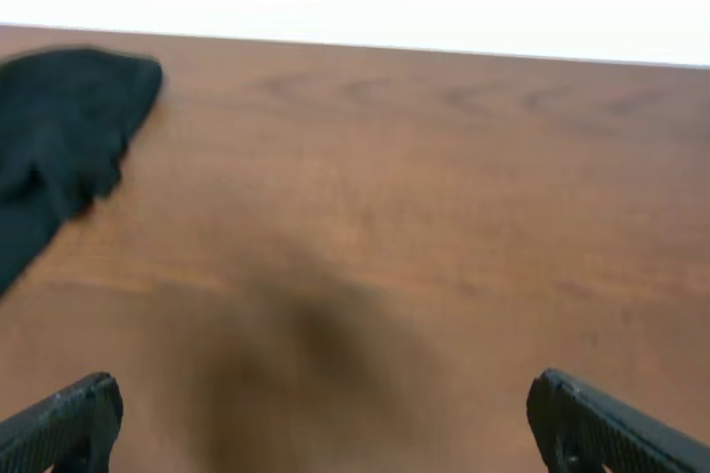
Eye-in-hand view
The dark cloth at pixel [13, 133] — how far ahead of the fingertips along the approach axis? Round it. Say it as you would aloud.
Twenty-eight centimetres.
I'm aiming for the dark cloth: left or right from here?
Left.
